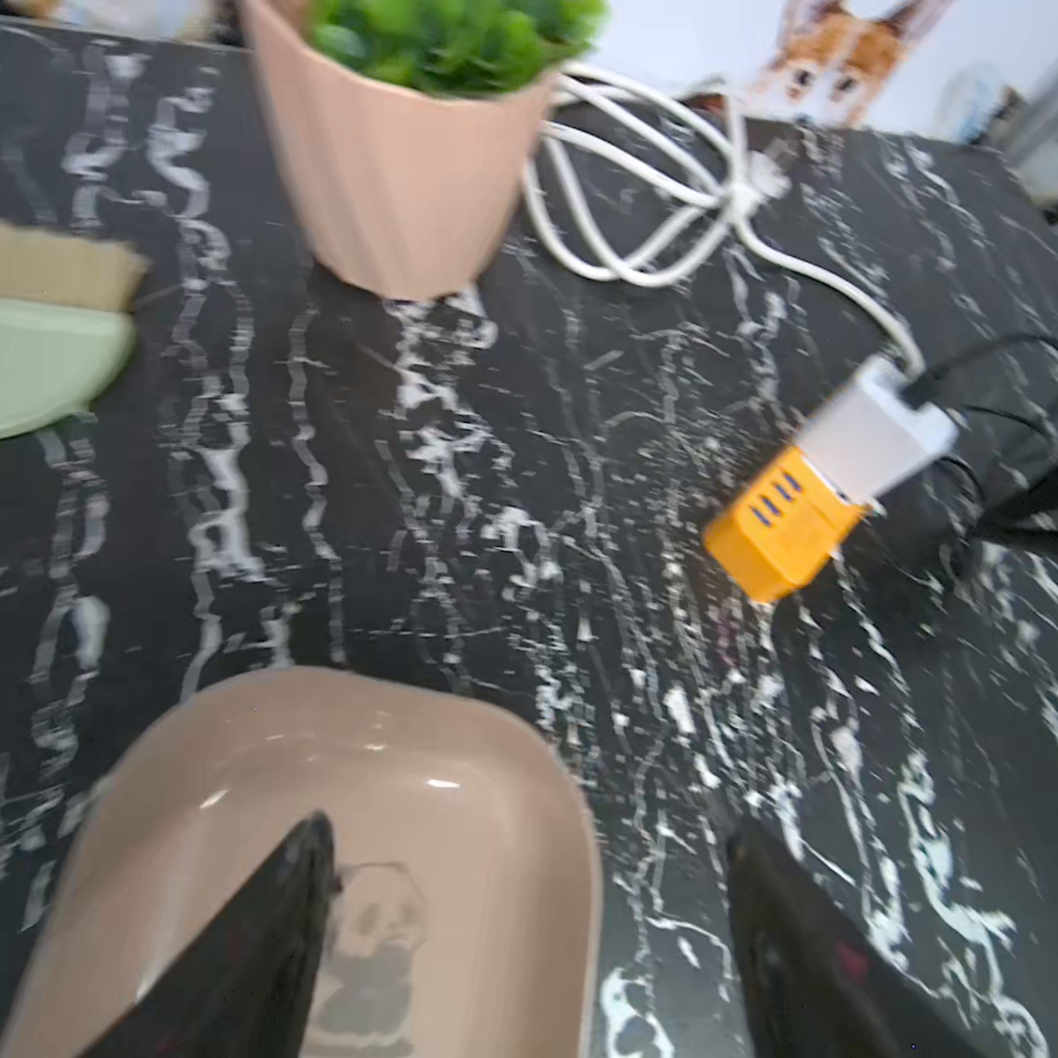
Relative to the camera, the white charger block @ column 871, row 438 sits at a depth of 29 centimetres.
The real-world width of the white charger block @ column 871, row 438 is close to 5 centimetres.
